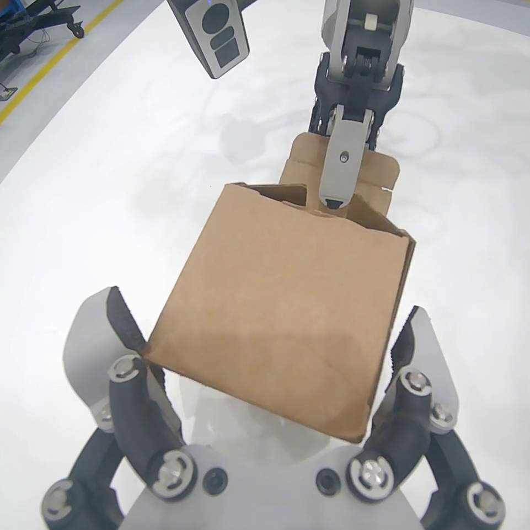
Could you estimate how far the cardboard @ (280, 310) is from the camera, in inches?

3.9in.

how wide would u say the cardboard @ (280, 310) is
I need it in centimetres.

8.4cm.

